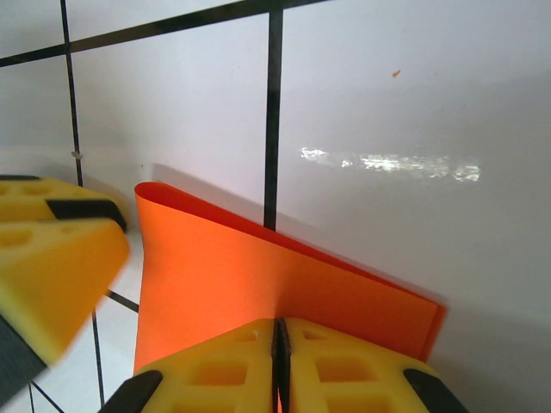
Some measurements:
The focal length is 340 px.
(1) closer to camera: the point at 524,383 or the point at 225,25?
Solution: the point at 524,383
(2) The point at 38,258 — depth?
Solution: 8.7 cm
(3) depth of the point at 275,264
Solution: 8.7 cm
